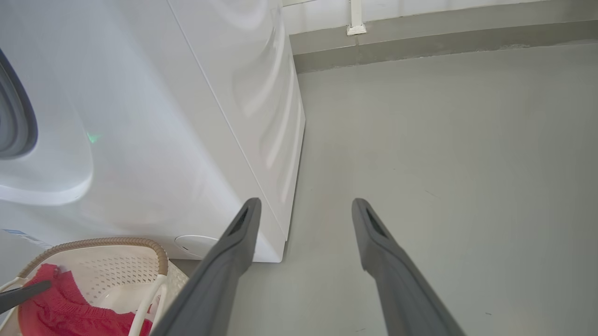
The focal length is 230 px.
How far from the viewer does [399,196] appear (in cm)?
49.9

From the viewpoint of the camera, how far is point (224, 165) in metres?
0.24

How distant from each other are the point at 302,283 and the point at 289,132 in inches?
12.65

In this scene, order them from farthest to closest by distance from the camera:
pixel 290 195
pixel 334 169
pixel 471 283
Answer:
pixel 334 169 > pixel 290 195 > pixel 471 283

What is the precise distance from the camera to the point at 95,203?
0.31m

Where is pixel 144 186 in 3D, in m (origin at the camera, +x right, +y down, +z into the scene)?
(-0.180, -0.001, 0.265)

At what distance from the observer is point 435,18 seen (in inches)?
36.65

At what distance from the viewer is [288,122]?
1.674ft

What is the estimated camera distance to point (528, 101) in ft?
2.00

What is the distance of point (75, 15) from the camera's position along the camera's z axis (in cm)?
12.8

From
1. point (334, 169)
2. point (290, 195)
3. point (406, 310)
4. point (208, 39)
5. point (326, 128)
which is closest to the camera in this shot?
point (406, 310)

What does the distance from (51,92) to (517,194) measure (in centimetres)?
72.0

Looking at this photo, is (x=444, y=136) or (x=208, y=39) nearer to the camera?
(x=208, y=39)

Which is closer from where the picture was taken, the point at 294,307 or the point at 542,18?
the point at 294,307

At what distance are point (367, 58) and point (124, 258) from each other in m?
1.01

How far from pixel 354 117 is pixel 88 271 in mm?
755

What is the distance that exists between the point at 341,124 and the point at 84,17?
25.12 inches

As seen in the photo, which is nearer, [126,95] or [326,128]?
[126,95]

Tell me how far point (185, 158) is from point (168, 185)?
0.06 m

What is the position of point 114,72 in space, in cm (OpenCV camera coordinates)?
(-12.9, -8.1, 15.6)

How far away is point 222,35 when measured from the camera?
0.790 ft

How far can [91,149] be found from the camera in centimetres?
22.1

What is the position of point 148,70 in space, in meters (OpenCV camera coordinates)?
(-0.102, -0.080, 0.154)
